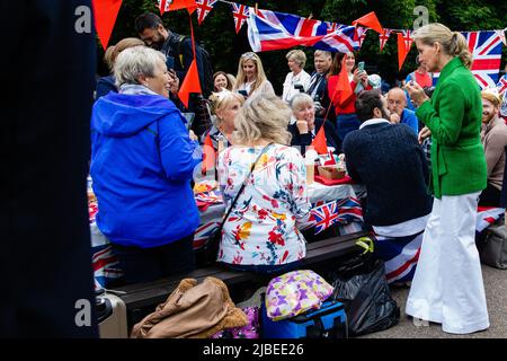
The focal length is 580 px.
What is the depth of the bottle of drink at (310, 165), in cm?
473.4
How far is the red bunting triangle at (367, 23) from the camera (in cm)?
751.8
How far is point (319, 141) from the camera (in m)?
5.383
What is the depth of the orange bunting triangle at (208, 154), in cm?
507.8
